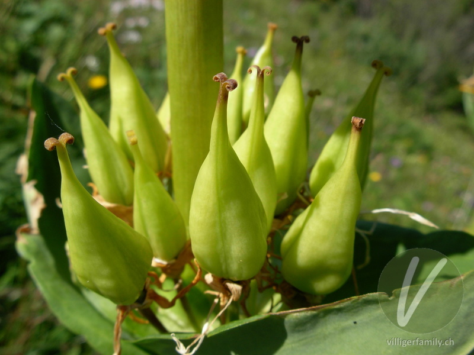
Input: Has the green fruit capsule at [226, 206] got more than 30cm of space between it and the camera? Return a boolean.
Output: false
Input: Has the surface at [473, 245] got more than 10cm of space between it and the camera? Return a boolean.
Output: true
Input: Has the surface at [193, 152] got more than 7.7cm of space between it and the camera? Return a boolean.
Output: true
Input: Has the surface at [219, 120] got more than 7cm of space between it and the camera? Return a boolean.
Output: true
